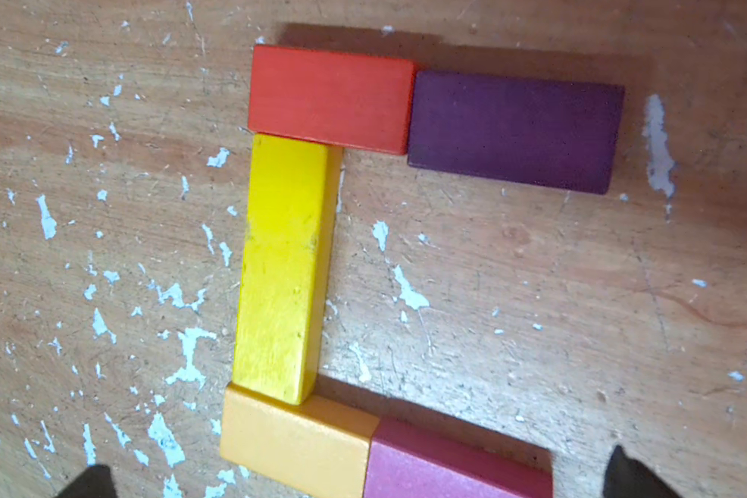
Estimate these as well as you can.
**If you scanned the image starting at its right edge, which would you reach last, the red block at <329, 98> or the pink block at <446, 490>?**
the red block

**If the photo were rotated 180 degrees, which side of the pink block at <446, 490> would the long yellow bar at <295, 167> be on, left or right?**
right

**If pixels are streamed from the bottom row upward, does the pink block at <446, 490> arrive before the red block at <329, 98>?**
yes

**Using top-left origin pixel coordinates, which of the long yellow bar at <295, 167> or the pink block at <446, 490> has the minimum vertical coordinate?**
the long yellow bar

